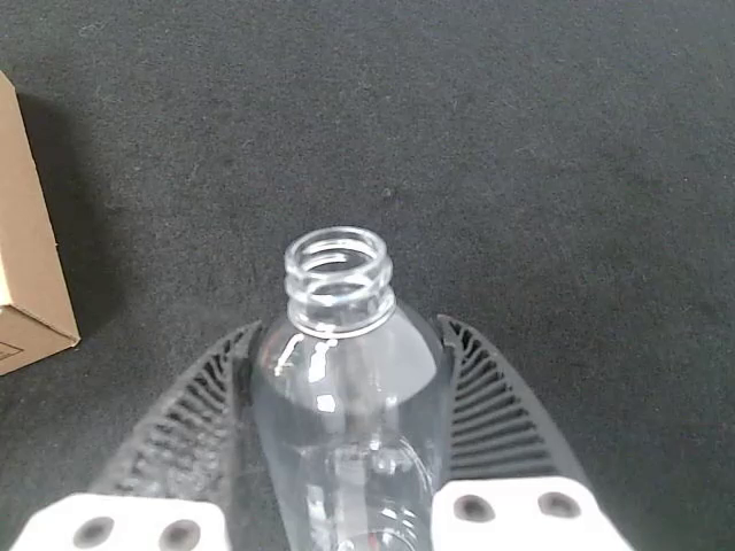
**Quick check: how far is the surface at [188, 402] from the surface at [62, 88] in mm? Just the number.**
255

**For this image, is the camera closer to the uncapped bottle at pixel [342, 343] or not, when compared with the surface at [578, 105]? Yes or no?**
Yes.

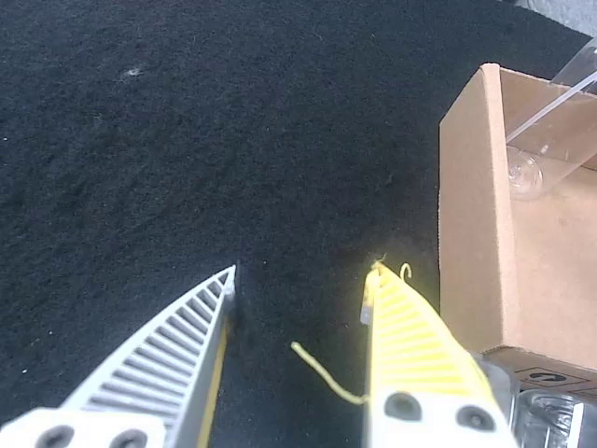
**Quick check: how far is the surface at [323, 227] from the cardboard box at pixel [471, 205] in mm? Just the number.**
74

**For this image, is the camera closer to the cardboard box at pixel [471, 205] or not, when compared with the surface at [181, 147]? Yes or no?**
Yes.

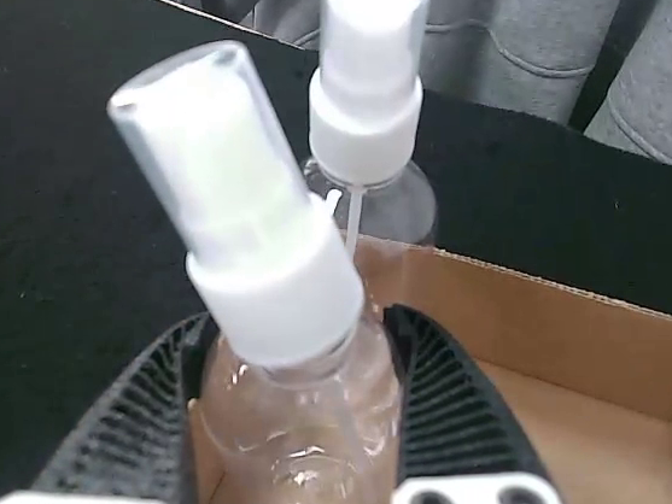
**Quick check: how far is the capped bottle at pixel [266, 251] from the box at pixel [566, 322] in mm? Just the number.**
138

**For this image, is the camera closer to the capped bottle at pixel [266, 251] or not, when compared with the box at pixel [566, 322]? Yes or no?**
Yes.

